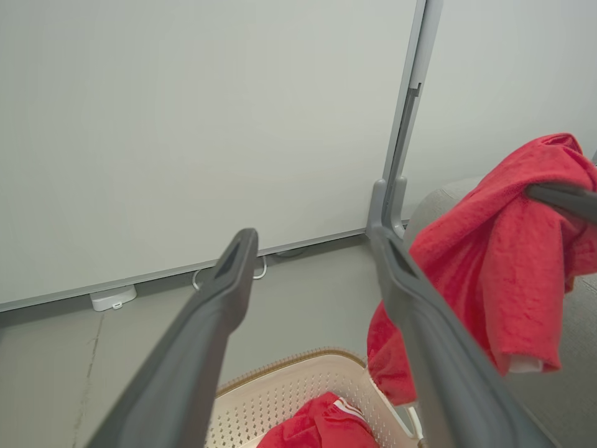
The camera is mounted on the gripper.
- Depth ordering question: the point at (203, 341) in front of the point at (5, 151) relative to the camera? (Y/N)
= Y
- Which one is deeper in the image, the point at (579, 347) or the point at (547, 17)?
= point at (547, 17)
- What distance separates the point at (429, 38) from the camera, in inches?
= 27.0
- Tell me the distance from the camera to the point at (239, 70). Answer in inches.
= 22.8
- What depth does the camera see the point at (326, 57) at, in inches?
= 24.6
- How far off is the point at (5, 151) from the point at (239, 70), in inches?
= 16.4
